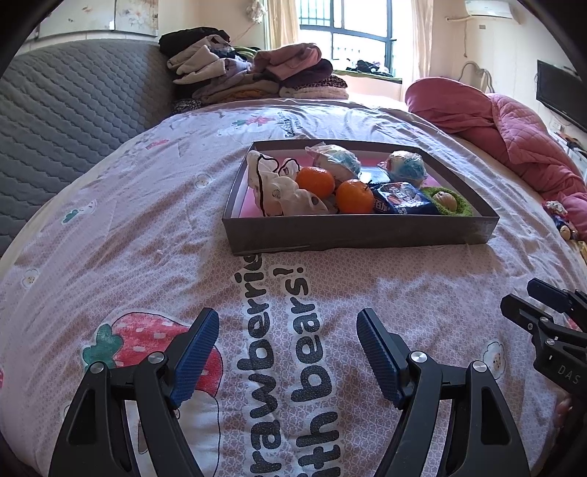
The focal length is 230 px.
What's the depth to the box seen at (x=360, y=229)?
18.2 cm
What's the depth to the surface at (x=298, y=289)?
16.2 cm
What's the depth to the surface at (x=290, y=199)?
18.1 cm
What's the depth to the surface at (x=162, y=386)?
5.8 cm
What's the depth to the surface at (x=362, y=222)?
17.8 cm
